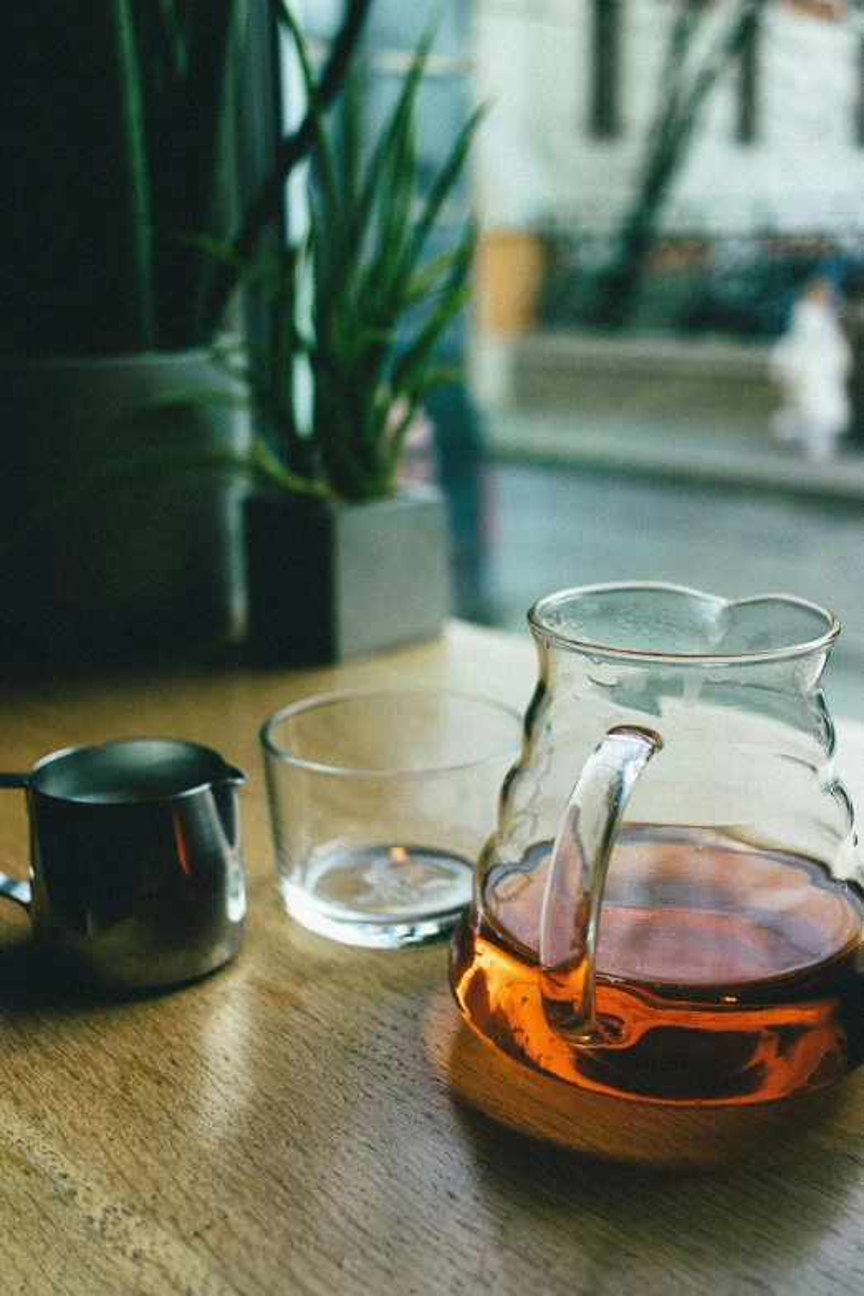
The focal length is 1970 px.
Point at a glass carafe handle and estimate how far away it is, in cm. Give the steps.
Location: (586, 884)
Edges: (556, 1033), (613, 729)
Apparent size = √((613 - 556)² + (1033 - 729)²) = 309 px
Real size ≈ 8.4 cm
Depth = focal length · real size / apparent size = 1970 · 8.4 / 309 = 53.6 cm
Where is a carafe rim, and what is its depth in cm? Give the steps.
Location: (677, 657)
Edges: (528, 618), (836, 634)
Apparent size = √((836 - 528)² + (634 - 618)²) = 308 px
Real size ≈ 9.3 cm
Depth = focal length · real size / apparent size = 1970 · 9.3 / 308 = 59.5 cm
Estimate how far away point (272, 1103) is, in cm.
59.2
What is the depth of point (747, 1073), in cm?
56.5
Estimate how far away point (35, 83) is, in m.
0.94
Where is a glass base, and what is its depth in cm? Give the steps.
Location: (381, 894)
Edges: (285, 901), (470, 889)
Apparent size = √((470 - 285)² + (901 - 889)²) = 185 px
Real size ≈ 6.6 cm
Depth = focal length · real size / apparent size = 1970 · 6.6 / 185 = 70.3 cm
